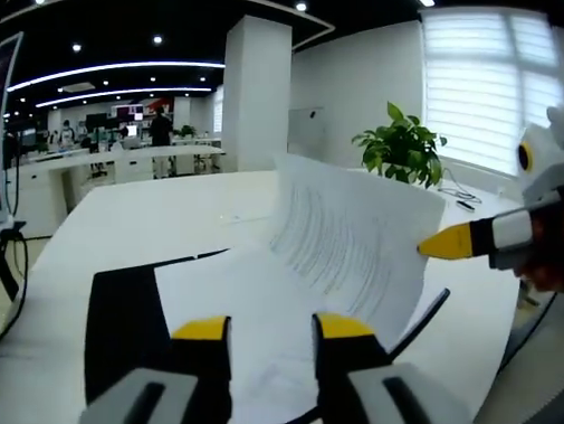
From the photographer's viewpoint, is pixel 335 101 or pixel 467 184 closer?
pixel 467 184

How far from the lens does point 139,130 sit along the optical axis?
4.166 m

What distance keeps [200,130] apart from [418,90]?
577.9cm

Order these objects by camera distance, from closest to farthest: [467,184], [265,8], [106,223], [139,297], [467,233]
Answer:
[467,233]
[139,297]
[106,223]
[467,184]
[265,8]

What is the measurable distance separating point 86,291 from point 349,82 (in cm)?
349.4

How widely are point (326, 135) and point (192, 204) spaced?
3.088 m

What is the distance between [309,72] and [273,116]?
4.607 feet

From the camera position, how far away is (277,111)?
2907mm

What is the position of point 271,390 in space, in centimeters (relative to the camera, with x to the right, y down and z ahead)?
(-0.7, 15.9, 16.5)

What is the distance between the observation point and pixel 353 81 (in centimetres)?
279.9

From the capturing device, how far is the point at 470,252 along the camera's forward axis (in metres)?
0.125

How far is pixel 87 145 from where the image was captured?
3945 mm

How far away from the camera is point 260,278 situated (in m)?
0.330

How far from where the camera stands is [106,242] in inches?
15.19

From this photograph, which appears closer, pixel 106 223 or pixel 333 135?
pixel 106 223

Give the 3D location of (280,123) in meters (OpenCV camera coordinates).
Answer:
(-0.008, -1.184, 3.004)

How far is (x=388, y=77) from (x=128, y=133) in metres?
4.532

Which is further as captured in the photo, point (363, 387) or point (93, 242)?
point (93, 242)

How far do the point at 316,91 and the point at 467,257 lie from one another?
12.659 feet

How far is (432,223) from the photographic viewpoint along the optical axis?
16.6 centimetres

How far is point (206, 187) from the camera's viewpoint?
84.0 cm

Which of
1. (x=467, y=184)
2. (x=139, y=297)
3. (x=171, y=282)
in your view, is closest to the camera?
(x=139, y=297)

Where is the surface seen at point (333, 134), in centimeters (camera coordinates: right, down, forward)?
(76.1, -112.5, 326.4)
